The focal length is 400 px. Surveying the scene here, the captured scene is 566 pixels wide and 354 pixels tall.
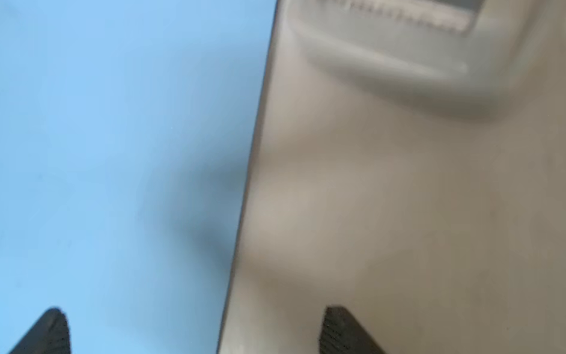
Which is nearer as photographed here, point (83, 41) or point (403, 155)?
point (403, 155)

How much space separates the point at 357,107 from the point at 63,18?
0.113 meters

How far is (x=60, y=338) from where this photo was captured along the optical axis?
0.293 ft

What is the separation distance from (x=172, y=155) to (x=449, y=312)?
80 mm

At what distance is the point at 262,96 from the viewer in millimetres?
117

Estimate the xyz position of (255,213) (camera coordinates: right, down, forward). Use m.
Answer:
(-0.009, 0.009, 0.120)

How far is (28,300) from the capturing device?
0.459 feet

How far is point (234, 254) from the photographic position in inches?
4.81

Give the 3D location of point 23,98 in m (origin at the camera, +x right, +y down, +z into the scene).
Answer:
(-0.103, -0.028, 0.141)

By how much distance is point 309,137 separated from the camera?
0.115 metres

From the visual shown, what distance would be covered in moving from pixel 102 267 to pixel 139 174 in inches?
1.28

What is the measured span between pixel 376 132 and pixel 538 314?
47 millimetres

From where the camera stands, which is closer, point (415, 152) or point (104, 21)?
point (415, 152)

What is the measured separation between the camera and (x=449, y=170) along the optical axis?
0.107 m

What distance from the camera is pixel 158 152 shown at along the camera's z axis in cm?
12.6

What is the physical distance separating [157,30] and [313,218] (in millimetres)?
74

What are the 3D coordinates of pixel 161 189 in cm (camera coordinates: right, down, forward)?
(-3.9, 0.4, 12.6)

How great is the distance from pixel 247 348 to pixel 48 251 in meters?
0.077

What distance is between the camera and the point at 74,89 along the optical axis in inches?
5.27

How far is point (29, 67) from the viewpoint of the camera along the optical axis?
14.0 centimetres

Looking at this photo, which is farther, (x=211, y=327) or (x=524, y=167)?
(x=211, y=327)
